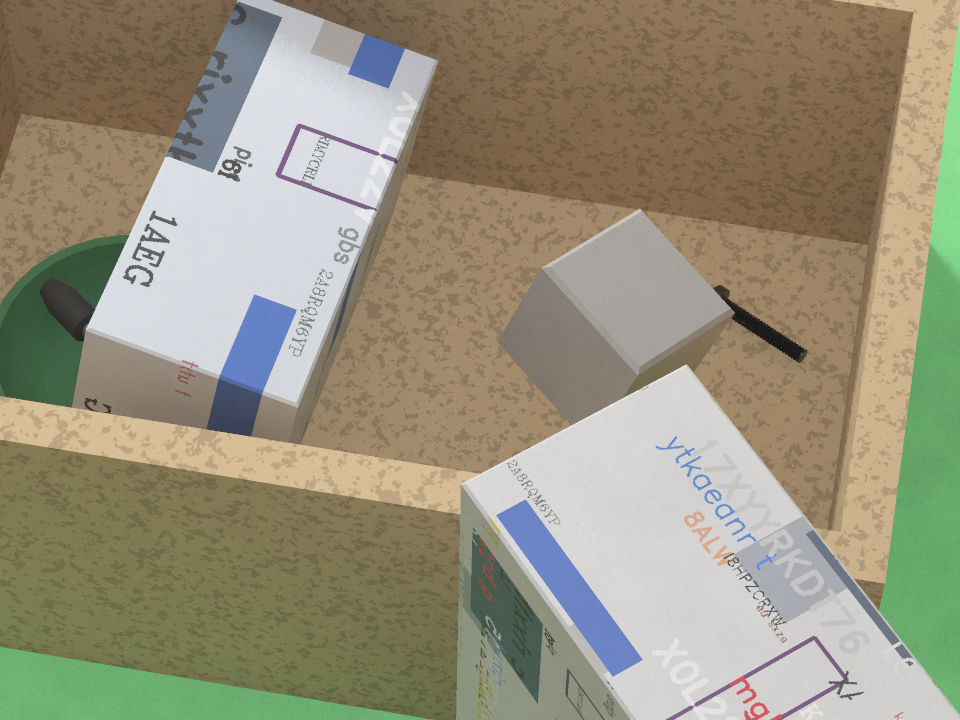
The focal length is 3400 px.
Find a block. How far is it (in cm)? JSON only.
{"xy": [613, 319], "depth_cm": 92.6}
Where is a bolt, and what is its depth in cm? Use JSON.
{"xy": [762, 328], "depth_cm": 104.5}
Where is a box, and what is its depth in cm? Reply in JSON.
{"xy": [258, 229], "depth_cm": 94.8}
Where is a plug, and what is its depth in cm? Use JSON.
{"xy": [67, 307], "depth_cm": 102.5}
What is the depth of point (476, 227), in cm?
107.2
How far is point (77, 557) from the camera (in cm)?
93.8
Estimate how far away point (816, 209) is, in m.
1.060
